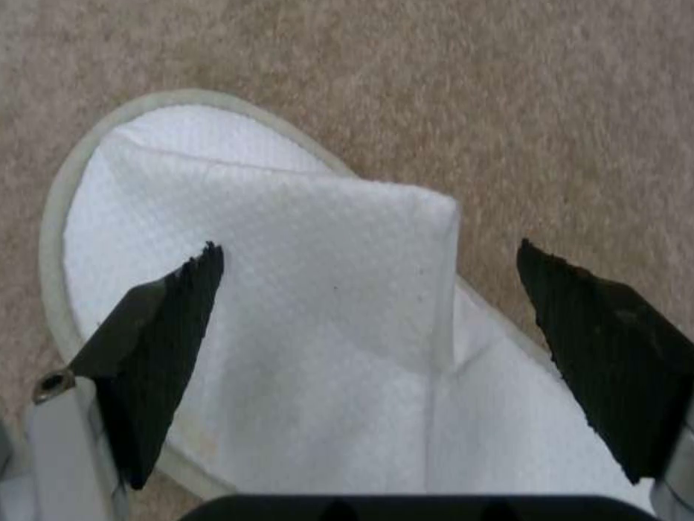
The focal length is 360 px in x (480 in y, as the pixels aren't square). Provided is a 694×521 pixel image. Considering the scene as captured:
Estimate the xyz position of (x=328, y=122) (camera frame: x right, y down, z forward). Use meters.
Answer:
(-0.010, -0.053, 0.186)

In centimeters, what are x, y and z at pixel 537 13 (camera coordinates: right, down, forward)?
(12.7, -12.4, 24.3)

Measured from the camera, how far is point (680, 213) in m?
0.22

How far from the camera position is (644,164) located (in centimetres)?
22.4

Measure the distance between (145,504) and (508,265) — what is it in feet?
0.57

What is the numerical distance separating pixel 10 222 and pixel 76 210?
3.8 cm

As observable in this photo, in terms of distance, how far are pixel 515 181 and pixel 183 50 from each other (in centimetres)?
18.1

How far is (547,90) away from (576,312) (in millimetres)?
168

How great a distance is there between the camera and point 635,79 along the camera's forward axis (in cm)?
24.5

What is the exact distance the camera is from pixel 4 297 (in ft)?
0.44

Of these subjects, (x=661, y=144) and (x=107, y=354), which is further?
(x=661, y=144)

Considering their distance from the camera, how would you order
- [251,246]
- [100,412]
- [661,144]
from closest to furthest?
[100,412], [251,246], [661,144]

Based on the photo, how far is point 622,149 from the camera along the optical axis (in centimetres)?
22.4

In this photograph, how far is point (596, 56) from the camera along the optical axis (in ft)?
0.80

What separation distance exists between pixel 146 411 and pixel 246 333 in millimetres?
51

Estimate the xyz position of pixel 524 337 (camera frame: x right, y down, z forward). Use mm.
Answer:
(84, 27, 173)

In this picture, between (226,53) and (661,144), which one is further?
(661,144)

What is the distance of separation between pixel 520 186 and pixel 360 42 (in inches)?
4.22

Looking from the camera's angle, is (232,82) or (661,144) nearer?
(232,82)

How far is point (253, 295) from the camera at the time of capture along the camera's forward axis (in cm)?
12.7

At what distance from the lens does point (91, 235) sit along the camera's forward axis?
129 mm

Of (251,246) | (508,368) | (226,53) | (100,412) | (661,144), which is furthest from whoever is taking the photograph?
(661,144)

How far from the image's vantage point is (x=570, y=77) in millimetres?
232
